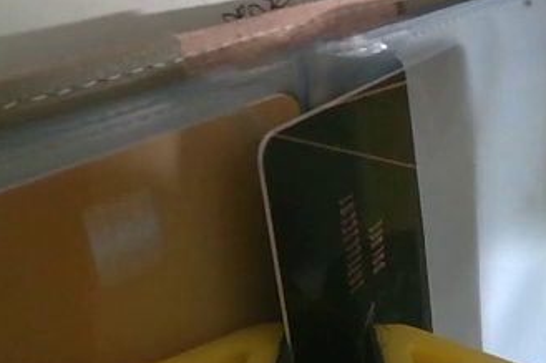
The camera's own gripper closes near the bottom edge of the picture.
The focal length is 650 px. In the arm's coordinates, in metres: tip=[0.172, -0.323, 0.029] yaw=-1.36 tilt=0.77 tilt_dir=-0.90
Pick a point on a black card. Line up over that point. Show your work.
Black card: pixel (341, 164)
Going straight down, the gripper lands at: (331, 353)
Offset right in the image ≈ 0.000 m
Offset up in the image ≈ 0.029 m
Image right, in the arm's axes = (cos(yaw), sin(yaw)) = (cos(-1.36), sin(-1.36)) = (0.209, -0.978)
Image up, in the arm's axes = (-sin(yaw), cos(yaw)) = (0.978, 0.209)
Move = offset right × image right + offset up × image up = 0.000 × (0.209, -0.978) + 0.029 × (0.978, 0.209) = (0.028, 0.006) m
Goal = tip + move = (0.172, -0.323) + (0.028, 0.006) = (0.200, -0.317) m
Length of the move = √(0.028² + 0.006²) = 0.029 m
Already lined up (within 0.02 m)? 0.029 ≥ 0.02, so no
